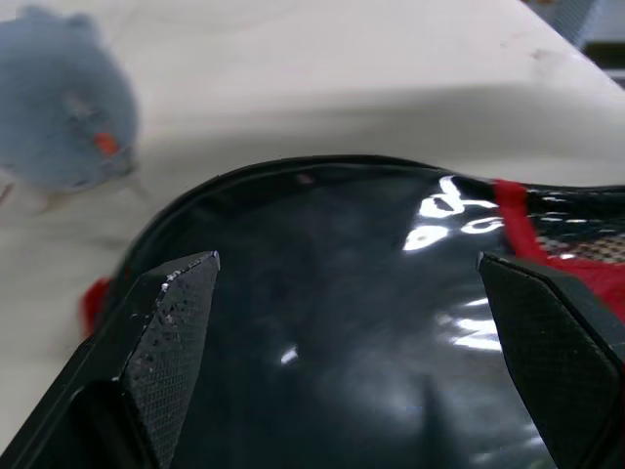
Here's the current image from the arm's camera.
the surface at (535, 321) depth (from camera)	7.5 cm
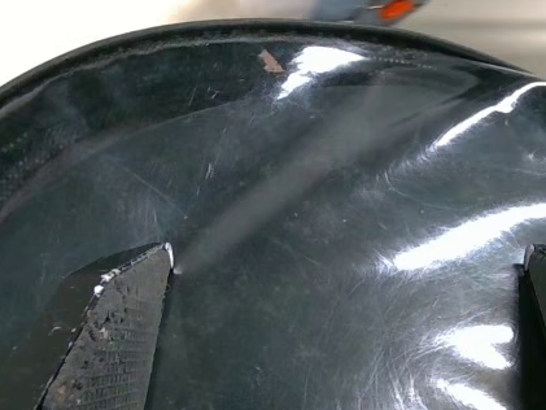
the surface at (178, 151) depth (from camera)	11.7 cm
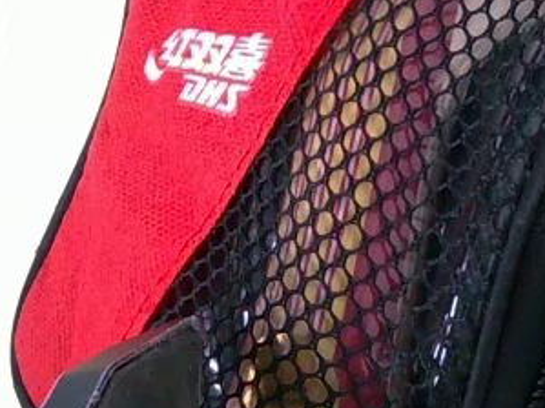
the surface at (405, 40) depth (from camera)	11.0 cm
